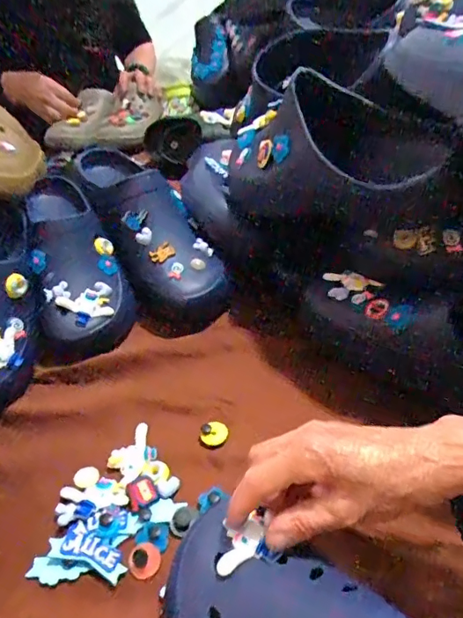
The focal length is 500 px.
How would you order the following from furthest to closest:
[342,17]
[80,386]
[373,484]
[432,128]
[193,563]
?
[342,17]
[80,386]
[432,128]
[193,563]
[373,484]

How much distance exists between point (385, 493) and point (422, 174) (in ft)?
0.876

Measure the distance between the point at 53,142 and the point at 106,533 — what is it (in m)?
0.873

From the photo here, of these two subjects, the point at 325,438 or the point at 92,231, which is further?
the point at 92,231

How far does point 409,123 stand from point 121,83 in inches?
32.90

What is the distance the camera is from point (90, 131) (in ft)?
3.263

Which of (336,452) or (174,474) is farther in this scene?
(174,474)

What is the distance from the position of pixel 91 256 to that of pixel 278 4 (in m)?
0.582

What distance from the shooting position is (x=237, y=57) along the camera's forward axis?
90.7cm

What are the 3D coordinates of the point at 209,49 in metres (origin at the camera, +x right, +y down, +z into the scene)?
(-0.044, -0.505, 0.965)

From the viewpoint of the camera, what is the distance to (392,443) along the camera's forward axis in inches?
11.75

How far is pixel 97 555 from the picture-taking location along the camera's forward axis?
0.372 m

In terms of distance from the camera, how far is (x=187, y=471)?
440mm

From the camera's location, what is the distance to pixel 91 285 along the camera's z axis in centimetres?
55.4

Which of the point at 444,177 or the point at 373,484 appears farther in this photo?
the point at 444,177

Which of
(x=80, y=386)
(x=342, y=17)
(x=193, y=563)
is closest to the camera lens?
(x=193, y=563)

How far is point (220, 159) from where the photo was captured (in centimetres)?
66.2

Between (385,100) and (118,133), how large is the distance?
69.7cm

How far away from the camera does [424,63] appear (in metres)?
0.395

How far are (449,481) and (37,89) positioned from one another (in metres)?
1.049

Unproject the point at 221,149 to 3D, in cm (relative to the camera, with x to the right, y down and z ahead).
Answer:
(-1.4, -21.8, 67.6)

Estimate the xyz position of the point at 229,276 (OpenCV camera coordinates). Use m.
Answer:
(-0.003, -0.038, 0.579)

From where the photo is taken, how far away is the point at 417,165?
1.361ft
